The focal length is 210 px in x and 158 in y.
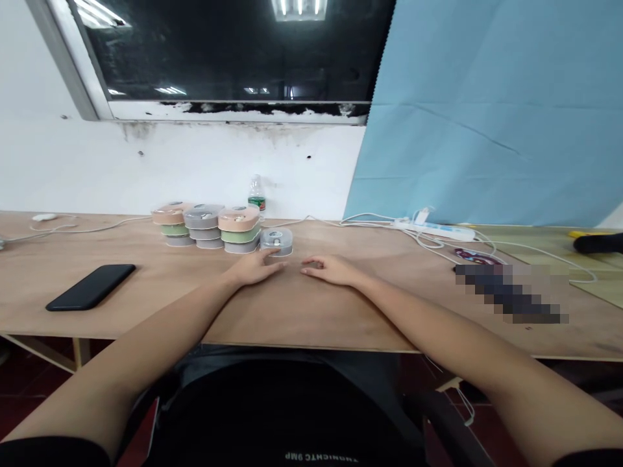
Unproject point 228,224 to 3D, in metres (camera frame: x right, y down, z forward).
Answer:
(-0.206, -0.031, 0.480)

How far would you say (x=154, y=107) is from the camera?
1.894ft

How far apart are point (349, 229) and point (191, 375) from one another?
64.9cm

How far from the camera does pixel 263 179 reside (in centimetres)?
70.8

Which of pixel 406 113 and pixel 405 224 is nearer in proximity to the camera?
pixel 406 113

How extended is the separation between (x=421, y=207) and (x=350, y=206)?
25.9cm

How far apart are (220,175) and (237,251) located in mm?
389

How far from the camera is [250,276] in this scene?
377 mm

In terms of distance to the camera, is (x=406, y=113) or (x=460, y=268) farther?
(x=406, y=113)

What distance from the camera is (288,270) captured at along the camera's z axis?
489mm

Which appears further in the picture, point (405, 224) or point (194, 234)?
point (405, 224)

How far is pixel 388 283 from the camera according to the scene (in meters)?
0.39

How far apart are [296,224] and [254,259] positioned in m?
0.37

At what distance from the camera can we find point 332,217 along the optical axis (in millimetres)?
827

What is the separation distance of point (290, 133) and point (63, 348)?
41.40 inches

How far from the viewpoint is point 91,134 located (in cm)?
56.9

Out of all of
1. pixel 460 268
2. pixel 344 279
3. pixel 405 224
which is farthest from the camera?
pixel 405 224

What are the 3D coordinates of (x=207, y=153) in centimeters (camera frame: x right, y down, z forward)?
(-34.4, -34.8, 63.5)

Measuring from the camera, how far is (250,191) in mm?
701

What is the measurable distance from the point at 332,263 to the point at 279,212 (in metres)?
0.43

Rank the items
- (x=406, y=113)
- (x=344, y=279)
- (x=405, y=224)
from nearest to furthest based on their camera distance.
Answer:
(x=344, y=279) < (x=406, y=113) < (x=405, y=224)

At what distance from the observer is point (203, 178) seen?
68.9 cm

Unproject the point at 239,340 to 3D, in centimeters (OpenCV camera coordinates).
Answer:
(-11.3, 22.1, 30.6)
